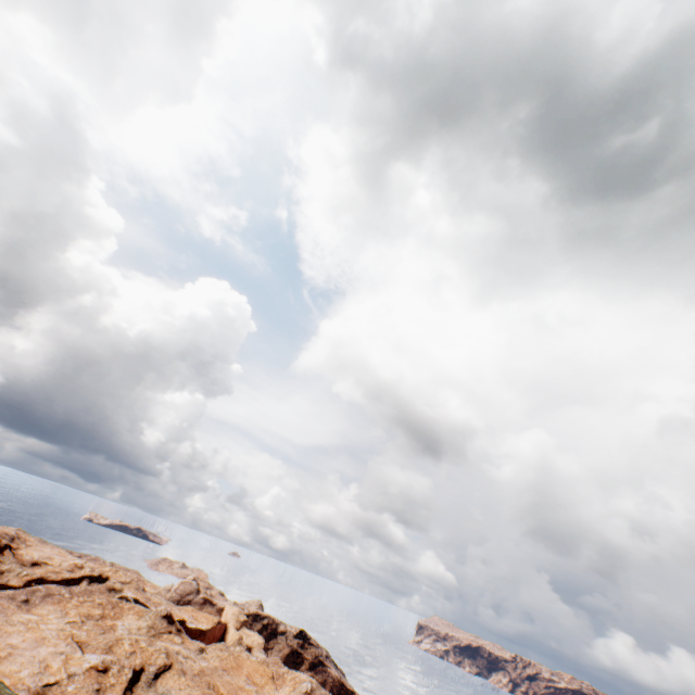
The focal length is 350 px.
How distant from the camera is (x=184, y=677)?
124 ft

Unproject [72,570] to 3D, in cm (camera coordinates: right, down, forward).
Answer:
(-5070, 4110, 6400)

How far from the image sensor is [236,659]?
156 feet

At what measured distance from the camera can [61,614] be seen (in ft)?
146

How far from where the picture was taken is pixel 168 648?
41.6 meters

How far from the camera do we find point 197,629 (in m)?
65.0

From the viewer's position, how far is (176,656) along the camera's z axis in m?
40.8

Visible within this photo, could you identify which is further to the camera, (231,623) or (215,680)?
(231,623)

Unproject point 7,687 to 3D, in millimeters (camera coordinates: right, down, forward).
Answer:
(-26911, 26911, 27469)

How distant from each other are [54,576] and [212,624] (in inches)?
1182

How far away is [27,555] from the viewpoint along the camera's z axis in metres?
62.4

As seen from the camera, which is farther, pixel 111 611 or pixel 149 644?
pixel 111 611

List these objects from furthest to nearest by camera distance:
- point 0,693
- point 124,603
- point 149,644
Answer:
1. point 124,603
2. point 149,644
3. point 0,693

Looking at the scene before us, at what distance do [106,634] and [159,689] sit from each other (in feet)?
49.8

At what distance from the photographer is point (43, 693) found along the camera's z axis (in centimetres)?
2925

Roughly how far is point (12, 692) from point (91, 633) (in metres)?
19.5

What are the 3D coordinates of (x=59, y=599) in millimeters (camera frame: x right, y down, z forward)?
(-38788, 33967, 46750)

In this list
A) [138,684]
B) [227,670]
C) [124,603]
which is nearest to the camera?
[138,684]

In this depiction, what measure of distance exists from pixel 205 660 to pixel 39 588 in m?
24.5

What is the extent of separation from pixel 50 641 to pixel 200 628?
37.8 meters

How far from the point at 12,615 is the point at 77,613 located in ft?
36.8

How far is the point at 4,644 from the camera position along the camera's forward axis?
32250 millimetres

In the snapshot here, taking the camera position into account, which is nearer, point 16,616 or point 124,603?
point 16,616
